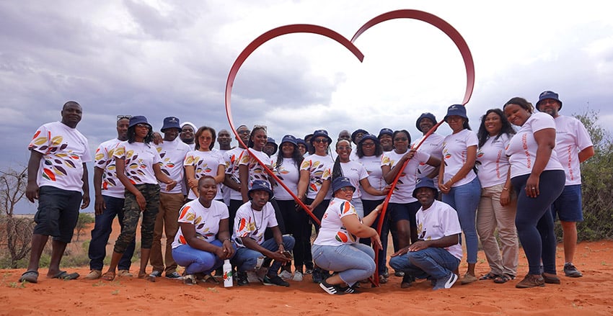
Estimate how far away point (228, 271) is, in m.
5.215
